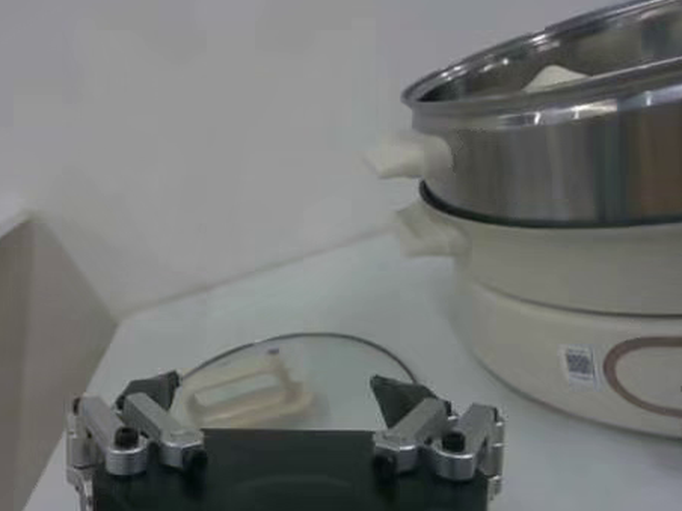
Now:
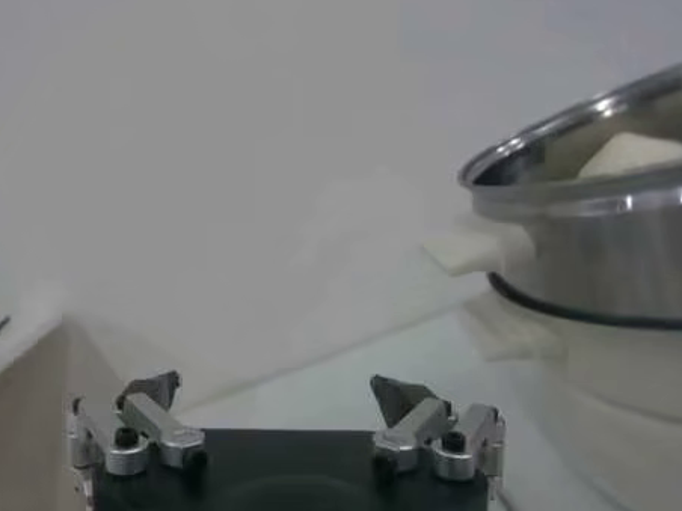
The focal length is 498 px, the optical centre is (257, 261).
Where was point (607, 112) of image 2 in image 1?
[542, 46]
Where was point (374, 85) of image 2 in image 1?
[342, 2]
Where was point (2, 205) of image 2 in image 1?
out of view
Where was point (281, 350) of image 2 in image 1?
[237, 256]
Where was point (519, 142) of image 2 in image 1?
[462, 69]
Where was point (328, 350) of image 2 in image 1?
[280, 258]
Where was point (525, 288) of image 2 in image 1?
[443, 195]
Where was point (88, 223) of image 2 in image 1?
[53, 122]
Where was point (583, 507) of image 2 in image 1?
[471, 381]
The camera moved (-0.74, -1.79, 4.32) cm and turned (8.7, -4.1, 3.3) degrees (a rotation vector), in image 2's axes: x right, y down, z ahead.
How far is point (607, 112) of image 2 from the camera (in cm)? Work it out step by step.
Same point in image 1: (542, 46)
Lens distortion: small
With the camera's turn undone = (542, 46) rotated by (-8.7, 4.1, -3.3) degrees = (563, 107)
Disparity in x = 563 - 607 = -44 px
Pixels from centre = 563 - 257 = 306 px
Depth = (focal length * move right - pixels from centre * move ahead) / disparity = (498 * (-0.74) - 306 * 4.32) / (-44) = (-368.52 - 1321.92) / (-44) = -1690.44 / (-44) = 38.4 cm
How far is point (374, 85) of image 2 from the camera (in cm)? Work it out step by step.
Same point in image 1: (342, 2)
Lens distortion: small
With the camera's turn undone = (342, 2) rotated by (-8.7, 4.1, -3.3) degrees = (360, 84)
Disparity in x = 360 - 374 = -14 px
Pixels from centre = 360 - 257 = 103 px
Depth = (focal length * move right - pixels from centre * move ahead) / disparity = (498 * (-0.74) - 103 * 4.32) / (-14) = (-368.52 - 444.96) / (-14) = -813.48 / (-14) = 58.1 cm
